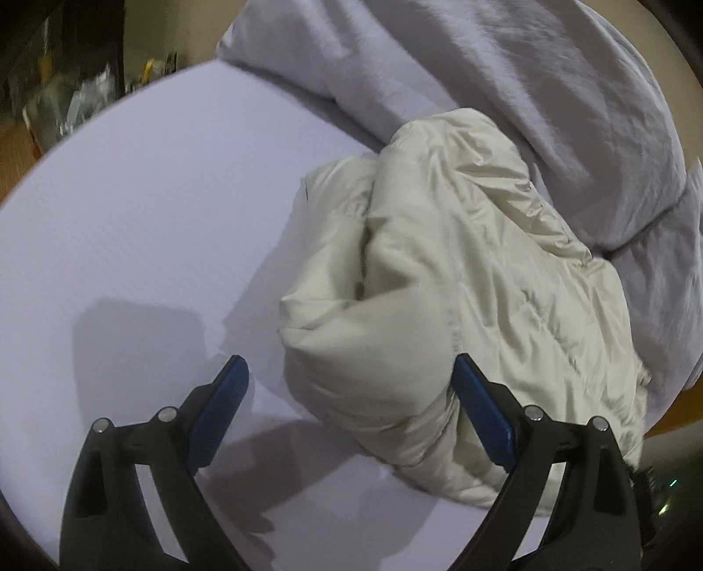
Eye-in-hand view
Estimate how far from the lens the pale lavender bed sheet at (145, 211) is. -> 14.3 cm
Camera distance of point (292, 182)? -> 19.8 cm
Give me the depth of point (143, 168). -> 15.1 cm
